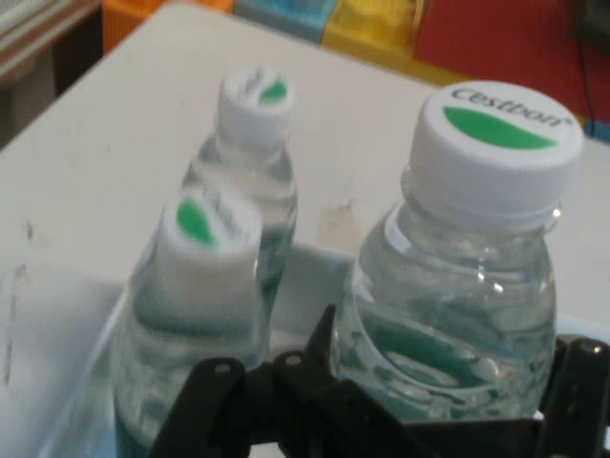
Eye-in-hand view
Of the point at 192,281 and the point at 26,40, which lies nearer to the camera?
the point at 192,281
